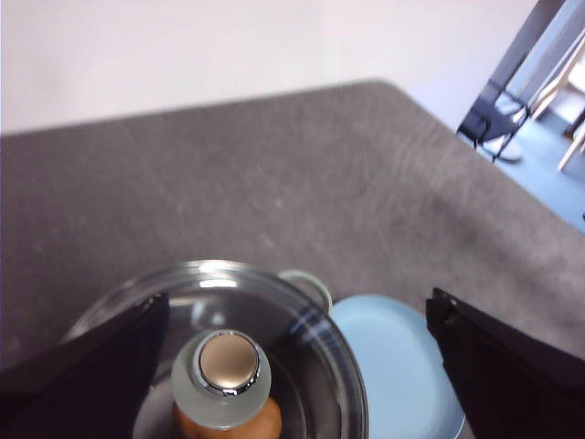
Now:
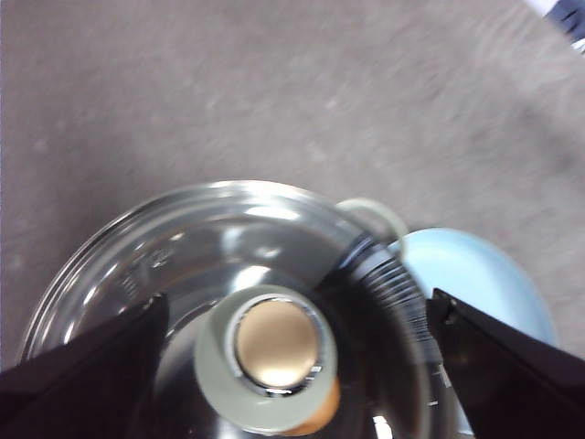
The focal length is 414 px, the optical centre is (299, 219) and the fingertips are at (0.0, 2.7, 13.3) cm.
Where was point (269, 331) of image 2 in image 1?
[224, 353]
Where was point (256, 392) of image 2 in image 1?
[217, 395]
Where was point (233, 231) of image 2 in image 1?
[198, 302]
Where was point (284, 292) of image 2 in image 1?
[234, 330]
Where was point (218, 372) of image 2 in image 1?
[189, 389]
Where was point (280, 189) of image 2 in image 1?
[234, 266]
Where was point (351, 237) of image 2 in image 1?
[289, 297]
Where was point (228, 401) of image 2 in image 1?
[198, 409]
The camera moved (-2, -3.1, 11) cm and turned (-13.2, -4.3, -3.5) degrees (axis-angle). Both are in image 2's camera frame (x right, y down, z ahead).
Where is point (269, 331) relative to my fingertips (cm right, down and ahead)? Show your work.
In image 1: (224, 353)
Lens distortion: small
Without the rotation = (224, 353) rotated by (13.2, 4.3, 3.5) degrees = (254, 249)
Disparity in y = 249 - 331 = -82 px
Pixels from centre = 249 - 219 = 30 px
Depth = (focal length * move down - pixels from centre * move ahead) / disparity = (414 * (-3.1) - 30 * 11) / (-82) = (-1283.4 - 330) / (-82) = -1613.4 / (-82) = 19.7 cm
Right of the camera = (x - centre x) * depth / focal length = (269 - 299) * 19.7 / 414 = -1.4 cm
Down from the camera = (y - centre y) * depth / focal length = (331 - 219) * 19.7 / 414 = 5.3 cm
From the fingertips = (right, down, depth) - fingertips = (-1.4, 5.3, 19.7) - (0.0, 2.7, 13.3) = (-1.4, 2.6, 6.4) cm
Between the fingers? no
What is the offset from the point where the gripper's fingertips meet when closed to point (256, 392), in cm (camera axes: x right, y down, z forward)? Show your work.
In image 1: (217, 395)
Lens distortion: small
Without the rotation = (217, 395) rotated by (13.2, 4.3, 3.5) degrees = (246, 285)
Disparity in y = 285 - 392 = -107 px
Pixels from centre = 285 - 219 = 66 px
Depth = (focal length * move down - pixels from centre * move ahead) / disparity = (414 * (-3.1) - 66 * 11) / (-107) = (-1283.4 - 726) / (-107) = -2009.4 / (-107) = 18.8 cm
Right of the camera = (x - centre x) * depth / focal length = (256 - 299) * 18.8 / 414 = -2.0 cm
Down from the camera = (y - centre y) * depth / focal length = (392 - 219) * 18.8 / 414 = 7.9 cm
From the fingertips = (right, down, depth) - fingertips = (-2.0, 7.9, 18.8) - (0.0, 2.7, 13.3) = (-2.0, 5.2, 5.5) cm
Between the fingers? no
